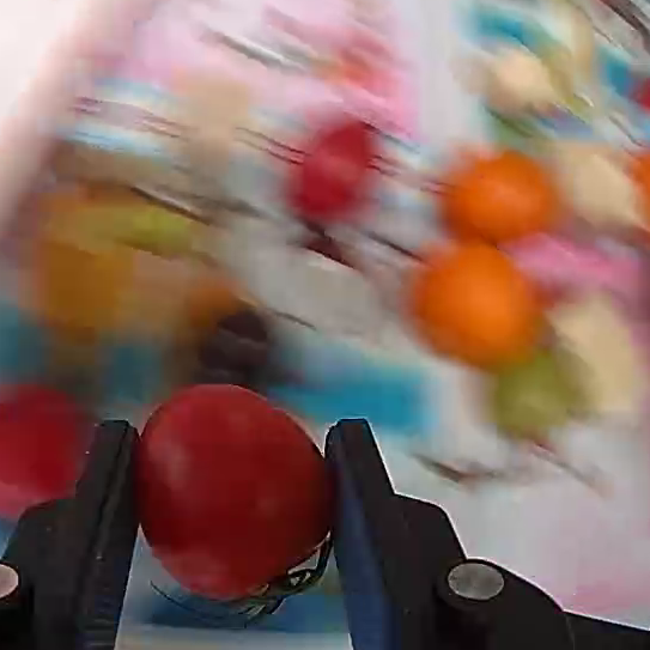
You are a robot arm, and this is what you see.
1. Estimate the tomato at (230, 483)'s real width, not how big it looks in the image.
roughly 2.9 centimetres
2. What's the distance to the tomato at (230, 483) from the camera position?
roughly 10.3 centimetres
